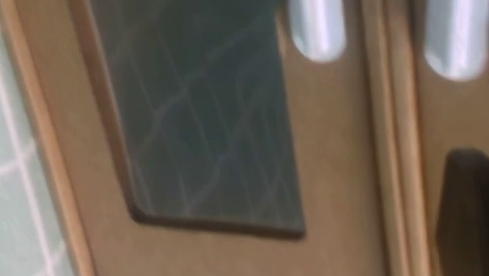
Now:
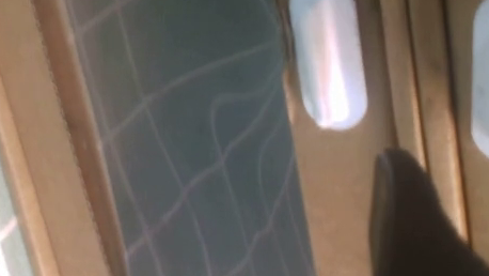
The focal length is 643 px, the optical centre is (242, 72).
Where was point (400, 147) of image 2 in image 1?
[370, 74]
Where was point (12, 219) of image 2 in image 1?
[31, 140]
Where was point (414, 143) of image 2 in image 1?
[381, 71]
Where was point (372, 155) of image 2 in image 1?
[347, 82]
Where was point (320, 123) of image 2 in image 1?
[307, 55]
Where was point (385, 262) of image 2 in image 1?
on the gripper
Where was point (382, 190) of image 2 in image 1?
on the gripper
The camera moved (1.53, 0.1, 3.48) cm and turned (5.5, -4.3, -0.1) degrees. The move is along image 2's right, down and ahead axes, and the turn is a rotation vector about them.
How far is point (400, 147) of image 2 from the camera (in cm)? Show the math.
In image 1: (370, 74)
Lens distortion: small
With the camera's turn undone = (370, 74) rotated by (-5.5, 4.3, 0.1) degrees = (422, 137)
Parallax in x = 422 - 400 = 22 px
Pixels from centre = 422 - 242 = 180 px
Depth = (focal length × move right - pixels from centre × move ahead) / parallax = (643 × 1.53 - 180 × 3.48) / 22 = (983.79 - 626.4) / 22 = 357.39 / 22 = 16.2 cm
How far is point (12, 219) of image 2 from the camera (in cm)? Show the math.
In image 1: (31, 140)
Lens distortion: small
With the camera's turn undone = (31, 140) rotated by (-5.5, 4.3, 0.1) degrees = (80, 201)
Parallax in x = 80 - 12 = 68 px
Pixels from centre = 80 - 242 = -162 px
Depth = (focal length × move right - pixels from centre × move ahead) / parallax = (643 × 1.53 - (-162) × 3.48) / 68 = (983.79 - (-563.76)) / 68 = 1547.55 / 68 = 22.8 cm
